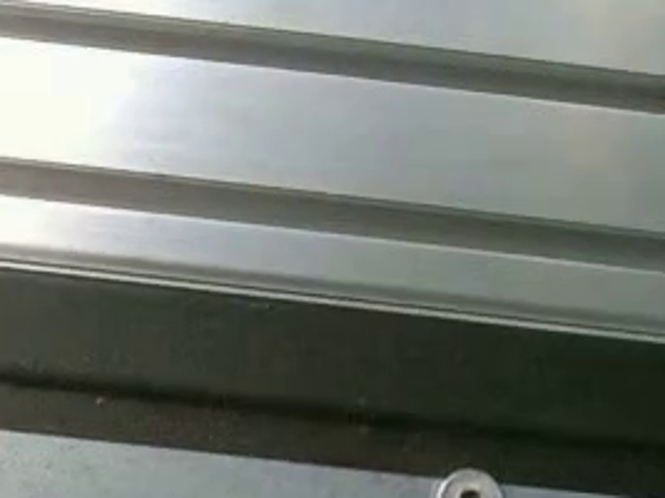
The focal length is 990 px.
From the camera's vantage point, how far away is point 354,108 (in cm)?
25.2

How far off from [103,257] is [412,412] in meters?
0.18

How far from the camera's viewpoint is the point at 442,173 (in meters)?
0.25

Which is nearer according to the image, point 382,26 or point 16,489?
point 16,489

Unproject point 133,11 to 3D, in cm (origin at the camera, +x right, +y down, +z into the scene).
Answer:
(-5.0, -5.9, 25.5)

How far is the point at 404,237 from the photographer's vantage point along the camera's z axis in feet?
0.81

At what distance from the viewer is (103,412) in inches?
2.91

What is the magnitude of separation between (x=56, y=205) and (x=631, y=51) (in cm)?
15.0

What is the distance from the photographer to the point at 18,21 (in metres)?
0.26

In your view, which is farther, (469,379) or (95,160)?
(95,160)

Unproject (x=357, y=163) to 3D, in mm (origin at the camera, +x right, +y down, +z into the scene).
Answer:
(6, -21, 250)

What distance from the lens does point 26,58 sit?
0.25 meters

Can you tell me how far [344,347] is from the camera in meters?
0.07

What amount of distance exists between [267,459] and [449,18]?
0.20 metres

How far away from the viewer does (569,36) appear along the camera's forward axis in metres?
0.25

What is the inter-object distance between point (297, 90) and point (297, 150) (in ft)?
0.05

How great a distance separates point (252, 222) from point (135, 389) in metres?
0.18

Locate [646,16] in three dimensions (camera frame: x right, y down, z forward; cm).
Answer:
(8.0, -5.9, 25.5)

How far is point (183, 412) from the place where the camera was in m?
0.07

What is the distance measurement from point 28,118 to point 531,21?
0.421 feet

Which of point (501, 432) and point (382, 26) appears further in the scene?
point (382, 26)
